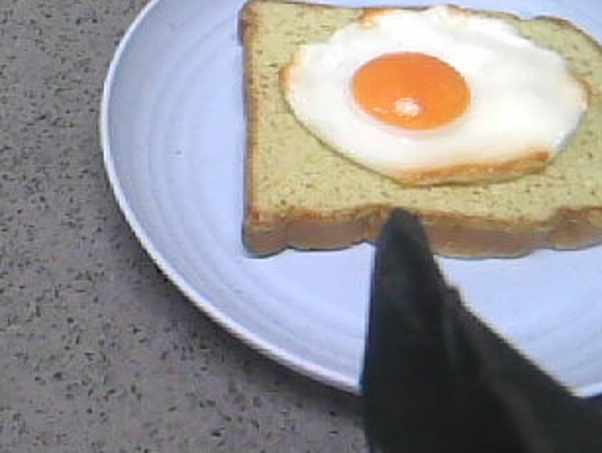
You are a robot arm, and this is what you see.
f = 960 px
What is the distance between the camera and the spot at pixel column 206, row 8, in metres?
0.391 m from the camera.
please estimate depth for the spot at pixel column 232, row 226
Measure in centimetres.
34.4 cm from the camera.
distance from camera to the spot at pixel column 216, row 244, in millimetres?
Roughly 335 mm.
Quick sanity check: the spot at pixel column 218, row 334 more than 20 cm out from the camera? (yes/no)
Yes.
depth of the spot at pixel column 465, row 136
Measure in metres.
The camera is 0.340 m from the spot at pixel column 465, row 136.
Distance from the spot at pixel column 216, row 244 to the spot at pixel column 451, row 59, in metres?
Somewhere around 0.112 m.
